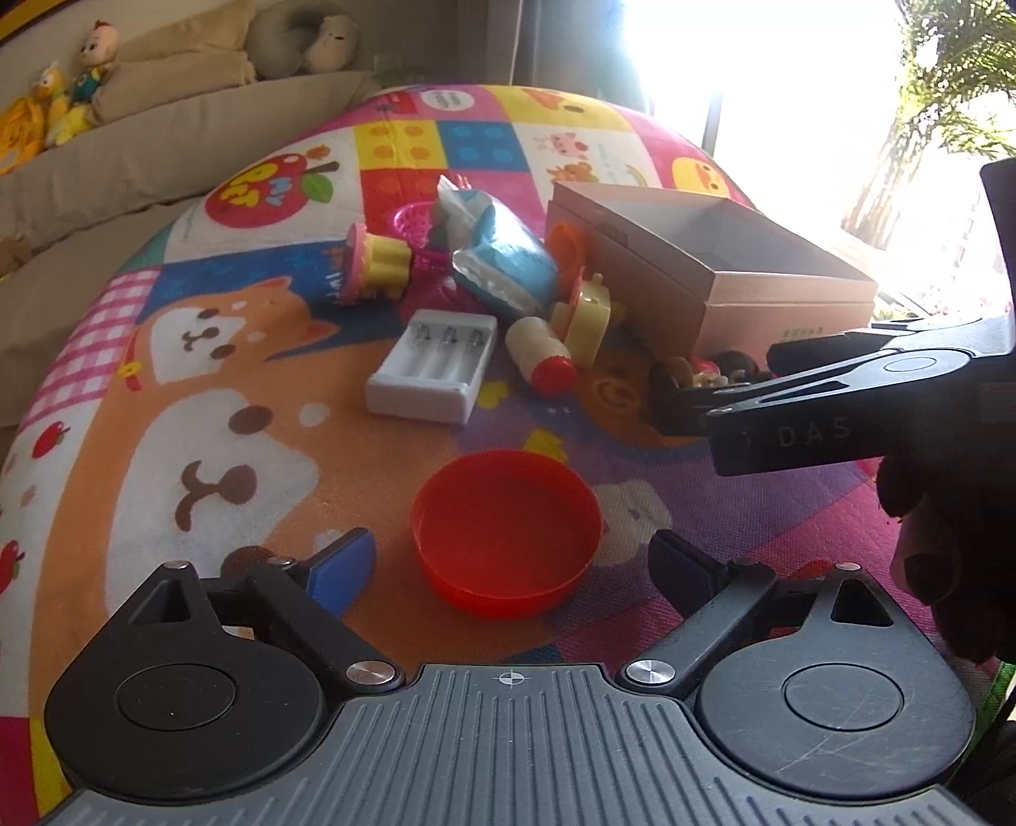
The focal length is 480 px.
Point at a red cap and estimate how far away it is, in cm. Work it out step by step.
Position in the image: (554, 377)
Opposite edges: (533, 387), (574, 366)
Span in the image = sqrt((574 - 533)^2 + (387 - 366)^2) = 46 px
True span: about 2.2 cm
Depth = focal length * true span / span in the image = 480 * 2.2 / 46 = 23.0 cm
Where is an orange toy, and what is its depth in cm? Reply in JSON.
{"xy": [569, 248], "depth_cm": 31.2}
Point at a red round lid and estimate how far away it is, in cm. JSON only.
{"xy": [507, 532], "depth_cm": 16.6}
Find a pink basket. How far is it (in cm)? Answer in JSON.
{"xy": [413, 223], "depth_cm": 34.9}
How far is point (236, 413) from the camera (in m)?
0.21
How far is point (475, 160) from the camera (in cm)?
48.7
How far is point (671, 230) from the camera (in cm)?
41.4
